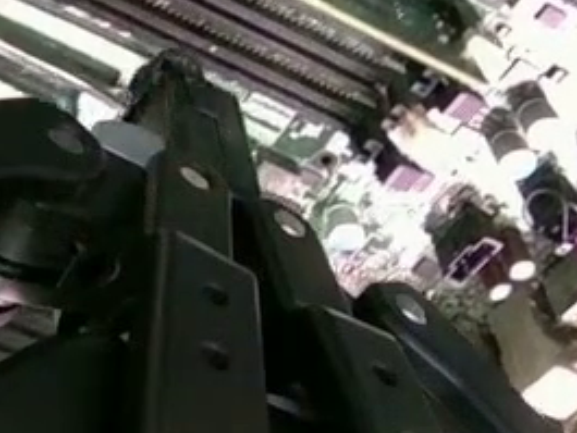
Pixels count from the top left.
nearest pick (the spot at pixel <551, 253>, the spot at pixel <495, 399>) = spot at pixel <495, 399>
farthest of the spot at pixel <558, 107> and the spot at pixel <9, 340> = spot at pixel <9, 340>
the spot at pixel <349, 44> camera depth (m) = 0.186
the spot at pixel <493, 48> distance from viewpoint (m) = 0.170
